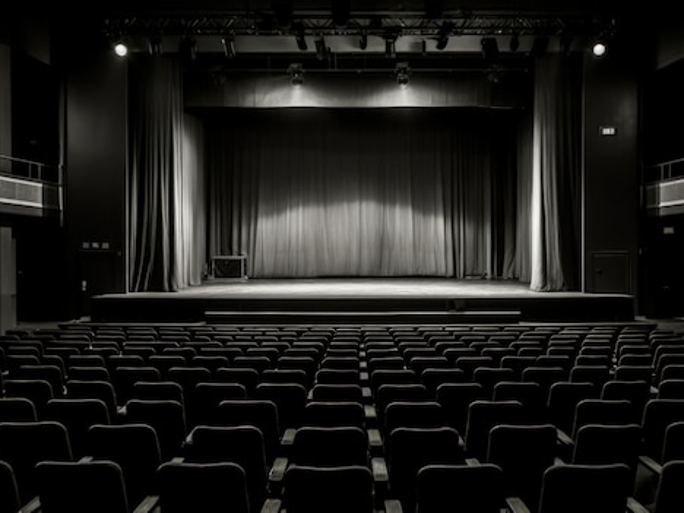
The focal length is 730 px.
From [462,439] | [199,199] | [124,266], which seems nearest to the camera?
[462,439]

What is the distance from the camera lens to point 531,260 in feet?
65.1

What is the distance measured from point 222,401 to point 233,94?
14683mm

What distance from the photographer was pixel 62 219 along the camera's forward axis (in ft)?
55.8

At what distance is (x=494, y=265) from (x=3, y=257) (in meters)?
13.7

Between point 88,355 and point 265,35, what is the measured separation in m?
9.91

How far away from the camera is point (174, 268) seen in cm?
1778

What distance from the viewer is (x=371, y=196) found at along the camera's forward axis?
75.1ft

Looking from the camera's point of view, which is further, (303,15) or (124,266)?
(124,266)

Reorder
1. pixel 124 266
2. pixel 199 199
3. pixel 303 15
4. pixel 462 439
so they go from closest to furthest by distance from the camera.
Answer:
pixel 462 439
pixel 303 15
pixel 124 266
pixel 199 199

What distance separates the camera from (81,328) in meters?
12.1

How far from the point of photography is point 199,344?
27.5 ft

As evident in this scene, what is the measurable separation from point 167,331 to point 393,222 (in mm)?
13165

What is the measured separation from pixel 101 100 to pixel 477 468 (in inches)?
632

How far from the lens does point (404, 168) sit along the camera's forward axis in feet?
74.7

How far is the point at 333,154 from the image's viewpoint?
22.8 meters

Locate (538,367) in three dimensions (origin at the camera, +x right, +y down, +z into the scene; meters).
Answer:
(1.70, 0.96, 6.25)

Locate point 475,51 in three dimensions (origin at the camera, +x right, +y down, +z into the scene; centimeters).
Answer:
(315, -483, 1708)

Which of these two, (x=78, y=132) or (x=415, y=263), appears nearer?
(x=78, y=132)

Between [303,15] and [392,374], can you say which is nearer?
[392,374]

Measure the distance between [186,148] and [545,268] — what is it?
32.2 feet

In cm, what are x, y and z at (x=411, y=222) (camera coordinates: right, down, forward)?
(218, -106, 2283)

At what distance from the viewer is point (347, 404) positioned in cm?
453
